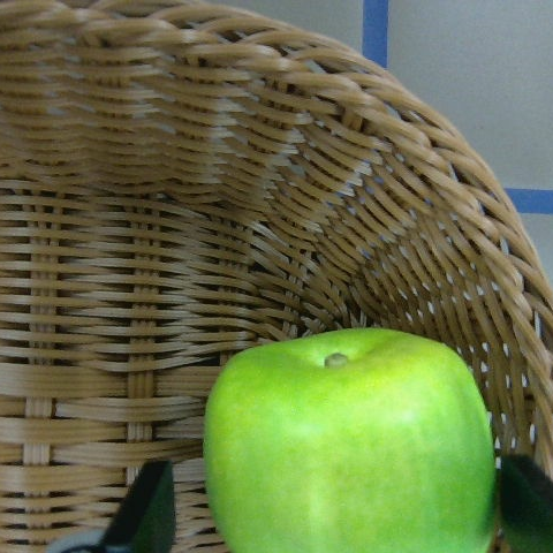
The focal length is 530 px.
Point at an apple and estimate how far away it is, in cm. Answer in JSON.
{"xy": [349, 444], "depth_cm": 12.8}
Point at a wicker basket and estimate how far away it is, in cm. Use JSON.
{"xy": [169, 184], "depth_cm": 18.6}
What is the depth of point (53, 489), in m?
0.183
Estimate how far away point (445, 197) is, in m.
0.150
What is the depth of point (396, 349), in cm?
14.8
